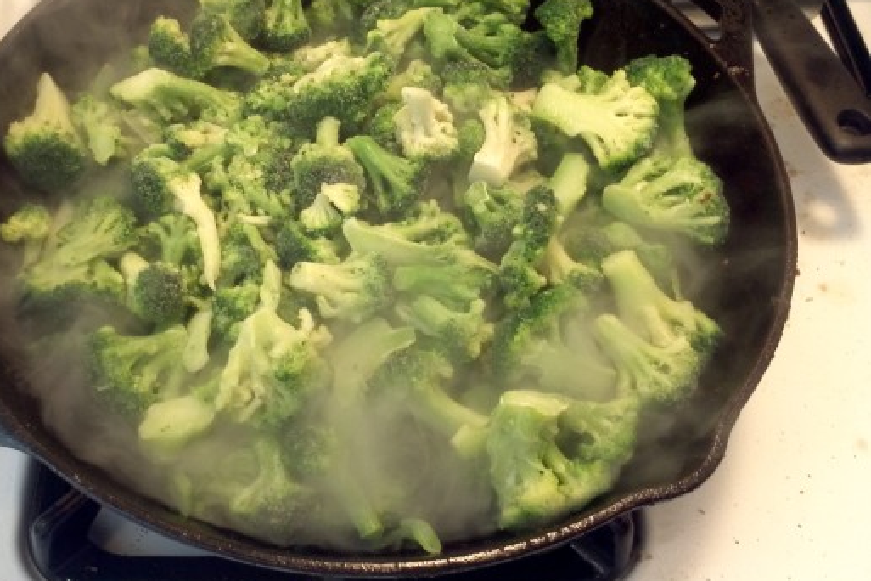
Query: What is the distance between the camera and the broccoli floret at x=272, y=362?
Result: 47.1 centimetres
